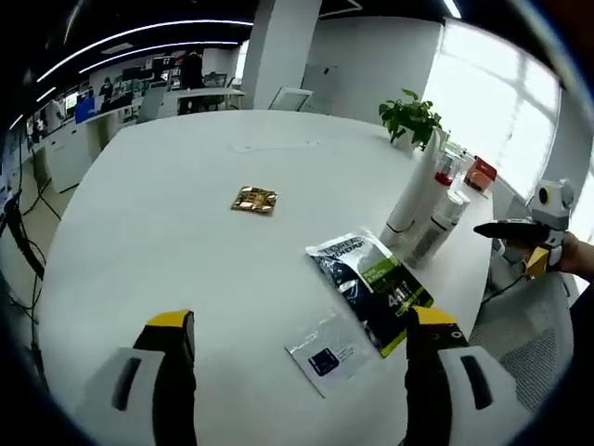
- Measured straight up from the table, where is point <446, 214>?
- 100 mm.
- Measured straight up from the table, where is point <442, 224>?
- 87 mm.
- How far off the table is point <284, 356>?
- 0 mm.
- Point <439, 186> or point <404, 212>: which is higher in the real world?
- Point <439, 186>.
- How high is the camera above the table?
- 185 mm.
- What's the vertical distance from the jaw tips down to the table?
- 67 mm.
